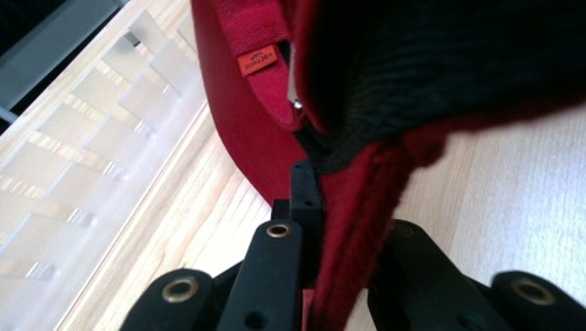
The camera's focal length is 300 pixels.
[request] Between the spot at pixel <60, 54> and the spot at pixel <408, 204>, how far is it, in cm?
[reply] 179.2
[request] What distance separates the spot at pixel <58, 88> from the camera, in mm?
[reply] 391
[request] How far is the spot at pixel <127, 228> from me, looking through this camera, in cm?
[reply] 23.8
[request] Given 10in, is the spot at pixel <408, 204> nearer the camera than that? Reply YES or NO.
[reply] YES.
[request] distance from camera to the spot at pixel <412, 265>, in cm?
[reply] 6.1
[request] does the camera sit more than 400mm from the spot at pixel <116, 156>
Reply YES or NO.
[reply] NO.
